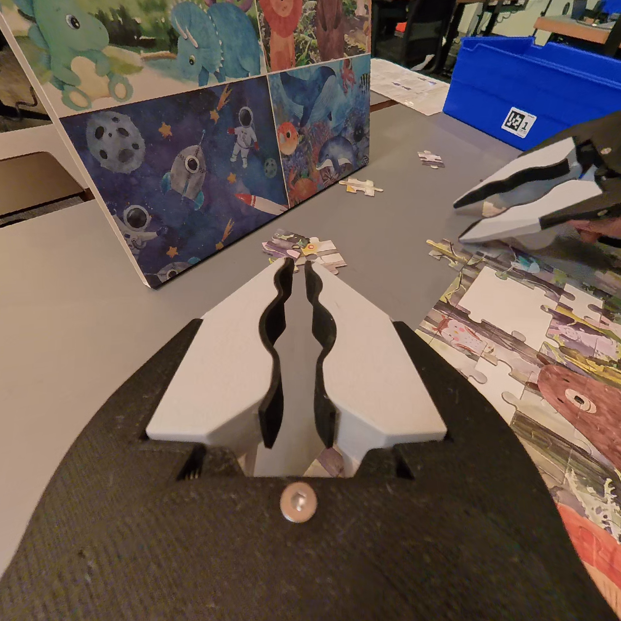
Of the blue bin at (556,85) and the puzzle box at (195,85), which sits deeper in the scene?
I'd go with the blue bin.
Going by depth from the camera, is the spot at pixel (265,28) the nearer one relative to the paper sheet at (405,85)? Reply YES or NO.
YES.
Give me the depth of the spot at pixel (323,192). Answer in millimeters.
Maybe 327 millimeters.
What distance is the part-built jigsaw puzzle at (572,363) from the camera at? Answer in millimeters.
Approximately 226 millimeters.
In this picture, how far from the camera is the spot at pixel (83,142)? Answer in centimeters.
Somewhere near 15.7 centimeters.
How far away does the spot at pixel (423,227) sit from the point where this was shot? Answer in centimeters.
The depth is 31.0 centimeters.
